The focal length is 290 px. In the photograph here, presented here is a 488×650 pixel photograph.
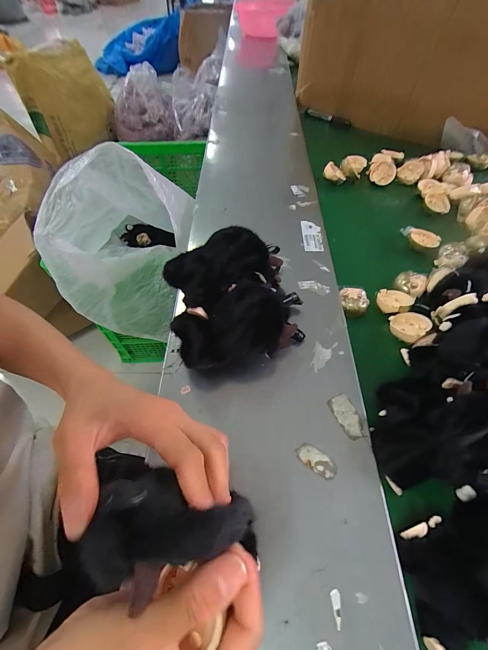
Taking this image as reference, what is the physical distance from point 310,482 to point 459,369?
20.8cm

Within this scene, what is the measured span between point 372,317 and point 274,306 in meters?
0.18

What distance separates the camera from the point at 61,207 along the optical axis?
44.8 centimetres

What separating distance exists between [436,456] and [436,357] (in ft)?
0.41

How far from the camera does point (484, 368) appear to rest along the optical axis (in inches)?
11.89

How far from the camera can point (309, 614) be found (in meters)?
0.23

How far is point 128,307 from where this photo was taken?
67.4 cm

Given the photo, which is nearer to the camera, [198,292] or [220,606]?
[220,606]

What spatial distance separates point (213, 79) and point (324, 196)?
1.20 metres

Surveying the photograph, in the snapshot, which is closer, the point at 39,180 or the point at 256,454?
the point at 256,454

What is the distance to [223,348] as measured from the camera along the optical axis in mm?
325

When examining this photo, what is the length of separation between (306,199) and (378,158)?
226mm

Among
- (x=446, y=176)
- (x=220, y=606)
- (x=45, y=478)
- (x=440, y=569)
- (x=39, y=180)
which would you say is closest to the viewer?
(x=220, y=606)

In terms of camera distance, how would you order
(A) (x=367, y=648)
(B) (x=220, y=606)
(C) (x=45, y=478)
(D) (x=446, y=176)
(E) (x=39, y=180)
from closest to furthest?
(B) (x=220, y=606), (A) (x=367, y=648), (C) (x=45, y=478), (D) (x=446, y=176), (E) (x=39, y=180)

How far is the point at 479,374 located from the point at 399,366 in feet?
0.30

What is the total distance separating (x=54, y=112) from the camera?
1.19m

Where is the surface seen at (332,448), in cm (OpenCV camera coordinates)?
(9.3, 13.1, 30.4)

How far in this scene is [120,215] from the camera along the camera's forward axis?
2.115 feet

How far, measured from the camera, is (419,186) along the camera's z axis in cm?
57.6

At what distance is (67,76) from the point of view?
3.817ft

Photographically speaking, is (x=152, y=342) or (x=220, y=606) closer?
(x=220, y=606)

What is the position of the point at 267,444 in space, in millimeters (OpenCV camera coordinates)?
(25, 128, 307)

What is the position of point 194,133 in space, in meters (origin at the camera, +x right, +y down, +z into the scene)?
(-0.217, -0.838, 1.255)
